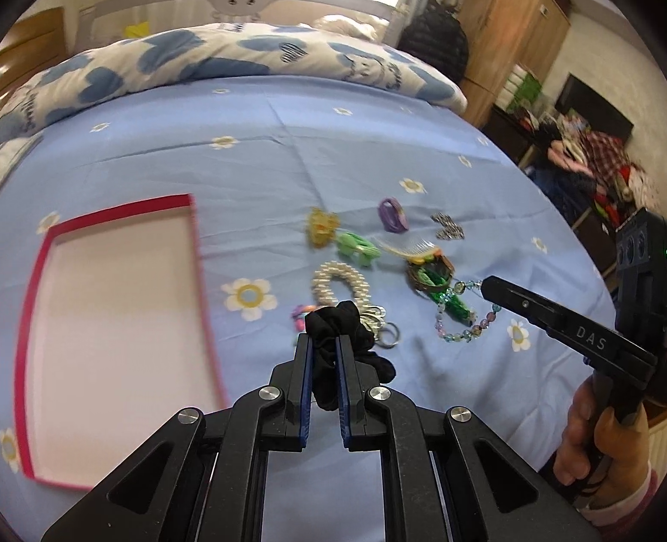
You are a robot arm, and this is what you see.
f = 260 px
Looking from the camera, how much further away is pixel x=459, y=255 than pixel x=451, y=375? Spell it out. Thirteen centimetres.
Guess how far pixel x=307, y=191 is from the lens. Spell it out. Thirty-five centimetres.
Give me the depth of pixel x=313, y=450. Spell it out. Seventeen centimetres.
What depth would a depth sensor at the camera report for pixel x=248, y=334? Spell it out. Twenty-two centimetres.
What's the z-distance of pixel x=363, y=119 from the camera? Spell it out. Fifty-nine centimetres.
